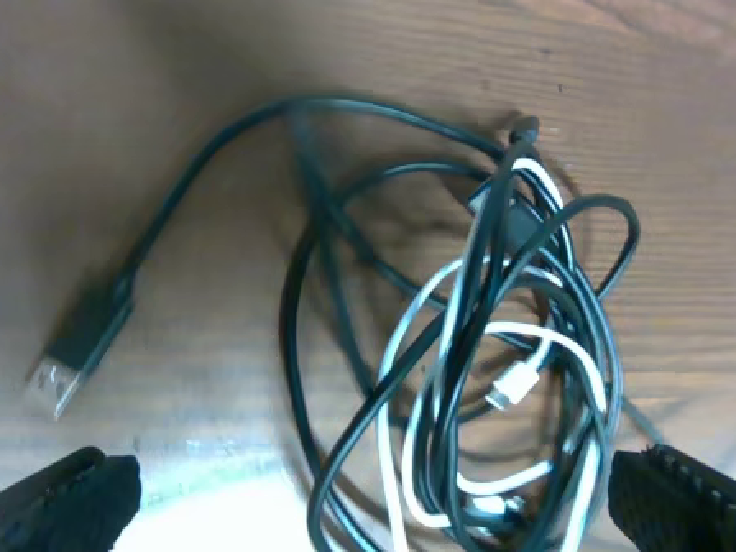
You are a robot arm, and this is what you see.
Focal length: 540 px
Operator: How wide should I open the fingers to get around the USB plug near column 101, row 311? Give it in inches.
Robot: 0.6 inches
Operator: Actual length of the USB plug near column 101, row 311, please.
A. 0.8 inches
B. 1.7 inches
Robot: B. 1.7 inches
